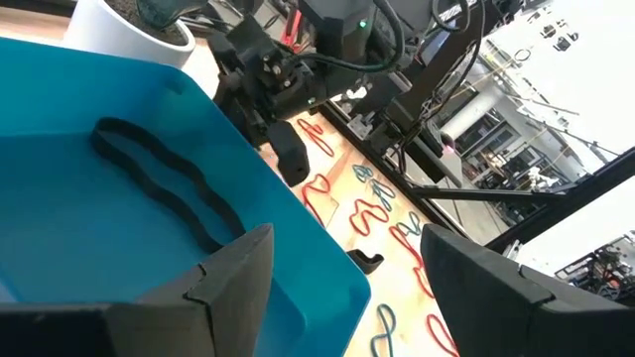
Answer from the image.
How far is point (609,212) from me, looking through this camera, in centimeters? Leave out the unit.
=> 339.5
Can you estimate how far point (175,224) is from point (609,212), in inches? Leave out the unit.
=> 176.9
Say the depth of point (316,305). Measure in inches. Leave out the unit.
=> 10.8
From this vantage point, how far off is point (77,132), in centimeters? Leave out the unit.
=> 24.4
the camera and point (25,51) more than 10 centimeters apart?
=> Yep.
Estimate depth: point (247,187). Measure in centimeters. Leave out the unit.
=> 28.1
